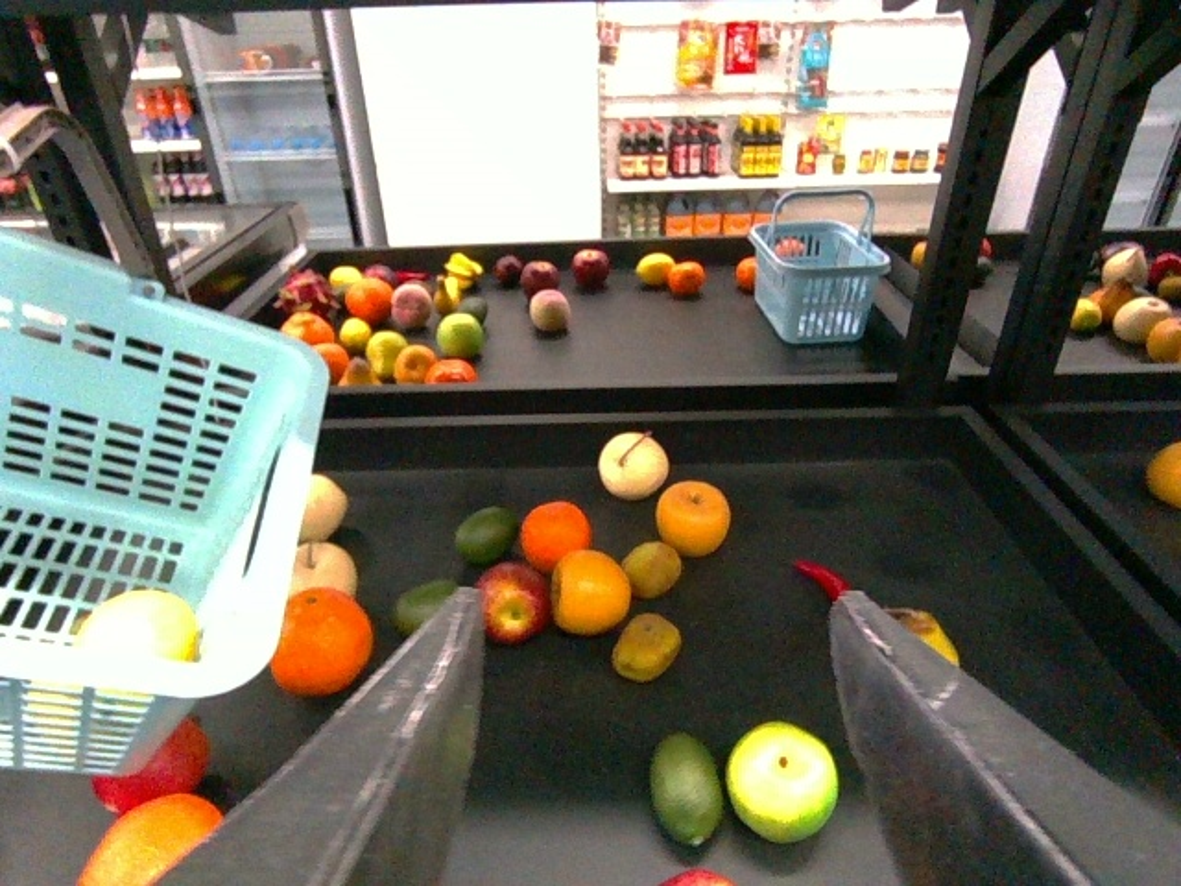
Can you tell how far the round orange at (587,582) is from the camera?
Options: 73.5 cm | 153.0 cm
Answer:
73.5 cm
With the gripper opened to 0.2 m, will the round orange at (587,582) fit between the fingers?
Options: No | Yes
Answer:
Yes
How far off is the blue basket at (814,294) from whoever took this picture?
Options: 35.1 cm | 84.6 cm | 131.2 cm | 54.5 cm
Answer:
131.2 cm
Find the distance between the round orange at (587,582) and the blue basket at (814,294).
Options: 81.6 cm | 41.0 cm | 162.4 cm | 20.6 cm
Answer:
81.6 cm
